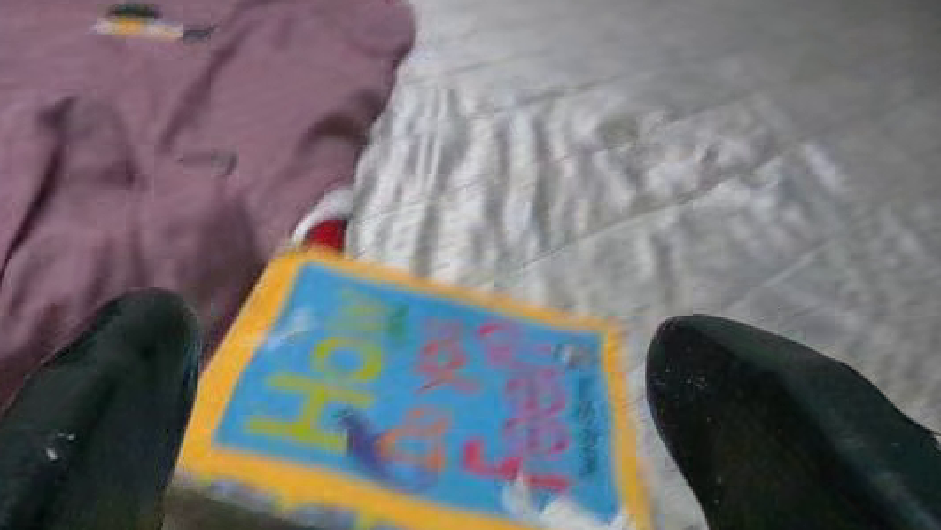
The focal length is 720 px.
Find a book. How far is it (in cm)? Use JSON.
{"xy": [435, 412], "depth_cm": 31.4}
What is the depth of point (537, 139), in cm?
61.4
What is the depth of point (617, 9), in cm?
103.2
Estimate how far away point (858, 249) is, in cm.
49.9
